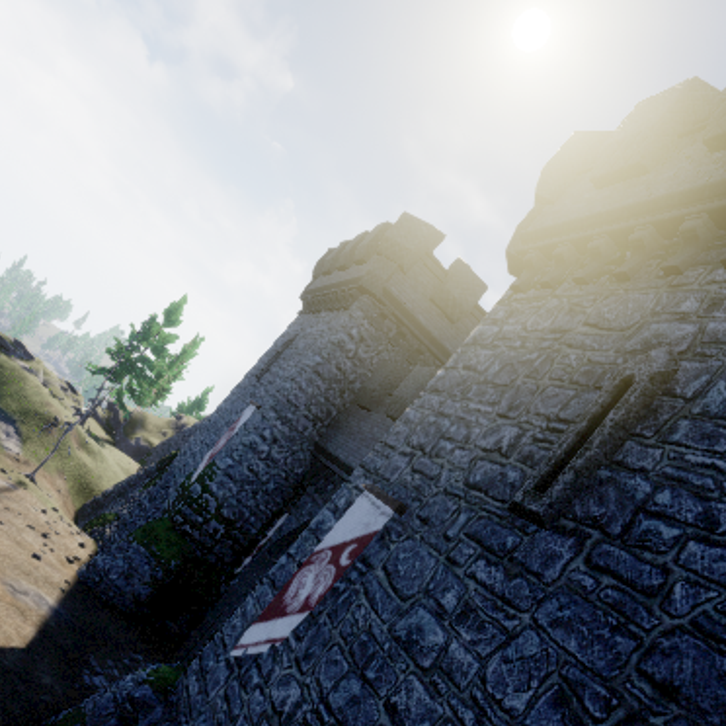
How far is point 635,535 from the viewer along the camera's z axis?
6.38 metres

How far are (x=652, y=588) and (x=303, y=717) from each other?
4954 mm

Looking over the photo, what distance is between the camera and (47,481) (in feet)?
91.0

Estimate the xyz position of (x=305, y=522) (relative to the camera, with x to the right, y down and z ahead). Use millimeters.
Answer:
(-1846, 5087, 19311)

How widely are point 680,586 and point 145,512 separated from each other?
2285 centimetres

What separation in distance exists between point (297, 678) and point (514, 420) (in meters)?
5.04

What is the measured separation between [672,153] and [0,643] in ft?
55.5

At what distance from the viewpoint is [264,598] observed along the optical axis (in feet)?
37.9

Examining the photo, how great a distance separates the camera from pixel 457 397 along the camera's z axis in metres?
11.7

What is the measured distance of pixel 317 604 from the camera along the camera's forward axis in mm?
9784

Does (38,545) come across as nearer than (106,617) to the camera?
No

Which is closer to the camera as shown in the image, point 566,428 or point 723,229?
point 566,428

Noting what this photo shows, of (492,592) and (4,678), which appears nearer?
(492,592)

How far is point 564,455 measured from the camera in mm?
7971

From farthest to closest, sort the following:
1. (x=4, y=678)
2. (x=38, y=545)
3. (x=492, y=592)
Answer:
(x=38, y=545) → (x=4, y=678) → (x=492, y=592)

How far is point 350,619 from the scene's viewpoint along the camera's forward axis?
29.3ft

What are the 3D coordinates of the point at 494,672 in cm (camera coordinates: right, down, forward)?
(136, 324, 634)

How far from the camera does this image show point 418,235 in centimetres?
2308

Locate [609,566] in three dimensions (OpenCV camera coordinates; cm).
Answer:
(248, 208, 631)

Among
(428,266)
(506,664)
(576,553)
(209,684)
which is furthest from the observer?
(428,266)

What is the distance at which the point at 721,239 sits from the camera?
362 inches

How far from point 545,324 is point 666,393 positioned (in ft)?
12.3

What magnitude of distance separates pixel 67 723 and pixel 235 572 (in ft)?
31.7
